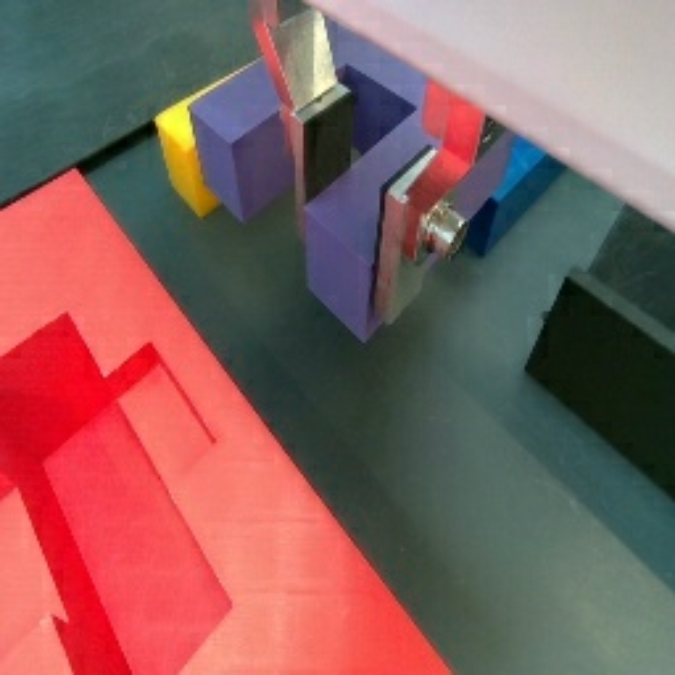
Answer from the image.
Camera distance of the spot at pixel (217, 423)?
12.6 centimeters.

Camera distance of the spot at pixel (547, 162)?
24.3 centimeters.

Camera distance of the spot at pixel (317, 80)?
13.0 centimeters.

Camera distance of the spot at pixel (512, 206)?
23.3 centimeters.

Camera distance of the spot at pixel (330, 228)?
13.8 centimeters.

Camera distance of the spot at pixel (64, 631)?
10.5 centimeters.

